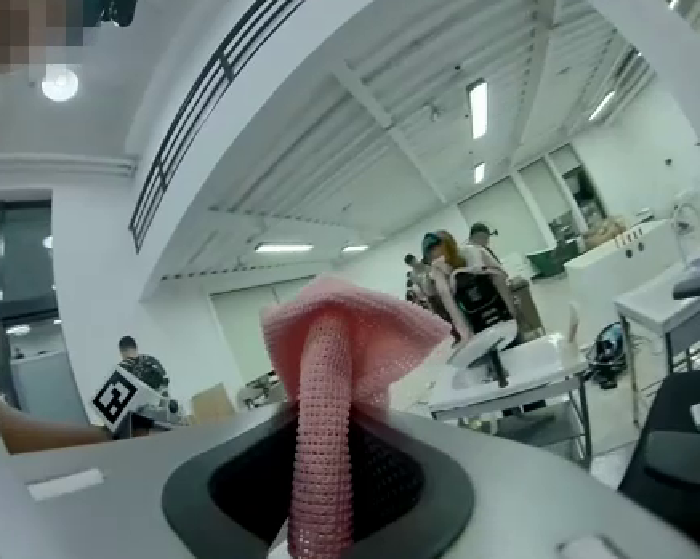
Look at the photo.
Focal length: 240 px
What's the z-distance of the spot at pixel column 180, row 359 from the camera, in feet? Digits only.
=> 10.1
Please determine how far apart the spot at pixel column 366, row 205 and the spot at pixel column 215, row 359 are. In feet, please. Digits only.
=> 12.8
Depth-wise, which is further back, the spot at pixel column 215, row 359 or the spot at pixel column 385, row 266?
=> spot at pixel column 385, row 266
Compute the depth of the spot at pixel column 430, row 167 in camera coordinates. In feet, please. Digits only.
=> 13.1
